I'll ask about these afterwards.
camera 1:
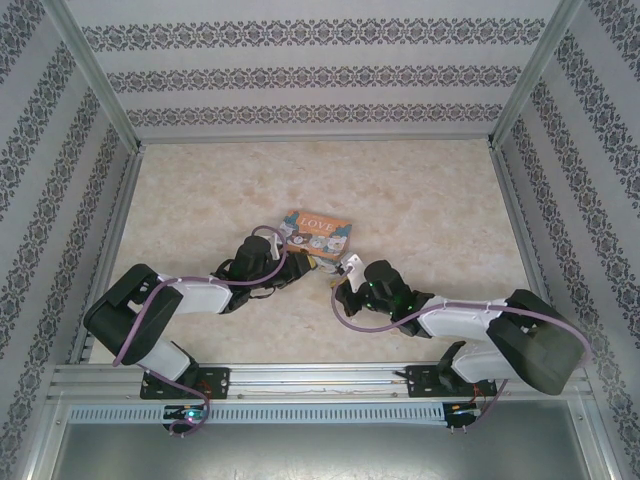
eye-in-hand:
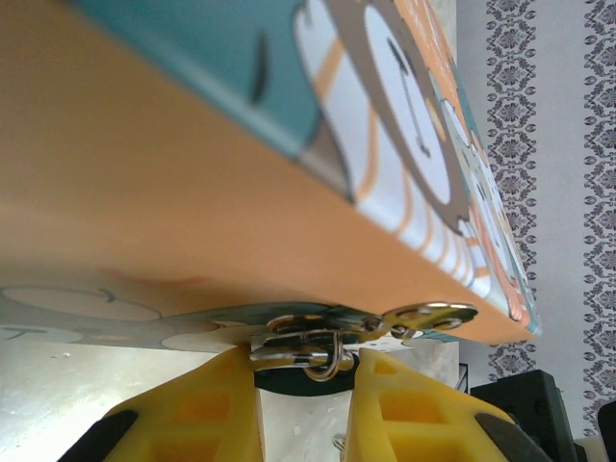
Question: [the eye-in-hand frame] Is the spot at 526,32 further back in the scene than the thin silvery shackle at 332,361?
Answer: yes

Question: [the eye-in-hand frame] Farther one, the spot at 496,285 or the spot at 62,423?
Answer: spot at 62,423

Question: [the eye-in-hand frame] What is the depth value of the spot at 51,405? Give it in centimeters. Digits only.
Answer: 10.8

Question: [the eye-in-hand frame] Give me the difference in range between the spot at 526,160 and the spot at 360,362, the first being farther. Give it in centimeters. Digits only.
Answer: 52.3

